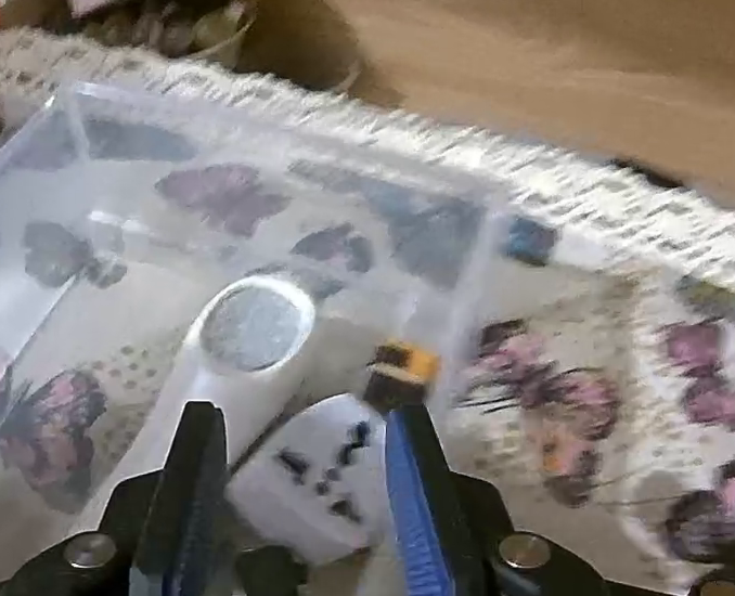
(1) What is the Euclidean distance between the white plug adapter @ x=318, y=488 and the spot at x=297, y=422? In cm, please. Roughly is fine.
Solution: Somewhere around 2 centimetres.
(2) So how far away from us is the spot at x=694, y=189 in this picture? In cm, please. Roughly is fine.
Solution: Approximately 35 centimetres.
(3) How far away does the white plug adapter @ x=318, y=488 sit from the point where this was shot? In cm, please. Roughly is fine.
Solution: 16 centimetres or so.
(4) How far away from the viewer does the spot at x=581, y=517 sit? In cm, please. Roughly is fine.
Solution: Roughly 21 centimetres.
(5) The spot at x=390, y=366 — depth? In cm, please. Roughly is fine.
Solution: Depth: 22 centimetres.
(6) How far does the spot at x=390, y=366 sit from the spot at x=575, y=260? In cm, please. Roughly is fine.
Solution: They're about 10 centimetres apart.
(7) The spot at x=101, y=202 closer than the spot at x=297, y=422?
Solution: no
